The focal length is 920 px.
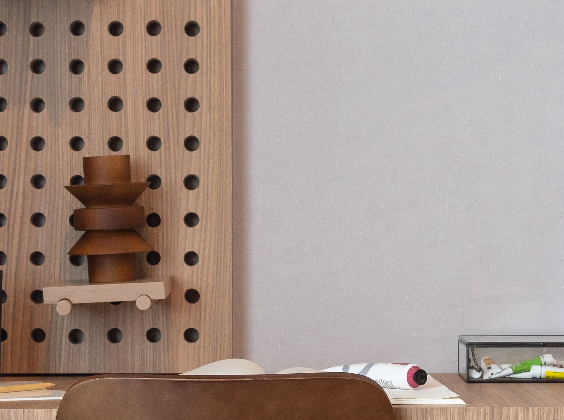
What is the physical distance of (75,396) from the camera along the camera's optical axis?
992 millimetres

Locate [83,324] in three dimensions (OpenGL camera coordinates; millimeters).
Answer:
(-331, -192, -1521)

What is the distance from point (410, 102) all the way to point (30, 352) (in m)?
0.77

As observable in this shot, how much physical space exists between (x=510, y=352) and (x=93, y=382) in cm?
70

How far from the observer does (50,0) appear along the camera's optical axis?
61.4 inches

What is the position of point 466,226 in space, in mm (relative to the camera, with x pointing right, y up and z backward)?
(317, -30, -1586)

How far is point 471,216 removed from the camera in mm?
1587

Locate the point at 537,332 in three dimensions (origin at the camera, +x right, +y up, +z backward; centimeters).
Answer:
(44, -21, -158)

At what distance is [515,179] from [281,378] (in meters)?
0.77

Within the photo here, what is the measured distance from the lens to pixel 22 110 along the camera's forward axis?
1546 millimetres

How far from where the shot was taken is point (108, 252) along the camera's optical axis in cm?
142

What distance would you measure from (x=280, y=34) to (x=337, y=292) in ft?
1.49

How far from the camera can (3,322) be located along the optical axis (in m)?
1.53

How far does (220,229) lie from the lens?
5.02 feet

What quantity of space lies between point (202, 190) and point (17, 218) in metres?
0.31

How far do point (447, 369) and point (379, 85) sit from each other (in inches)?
19.7

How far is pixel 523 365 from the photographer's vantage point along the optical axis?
1.38m

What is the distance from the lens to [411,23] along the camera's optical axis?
160cm
